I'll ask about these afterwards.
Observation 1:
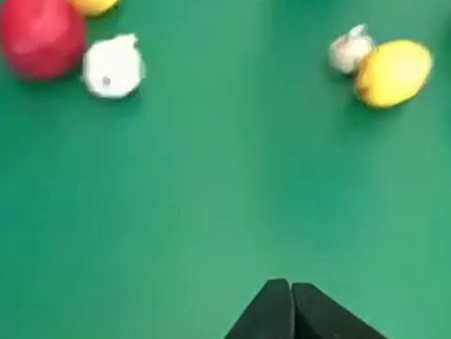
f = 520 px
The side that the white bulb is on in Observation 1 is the left.
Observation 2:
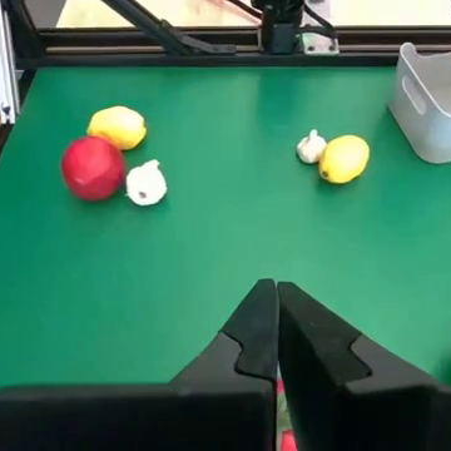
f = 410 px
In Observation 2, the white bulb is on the left.
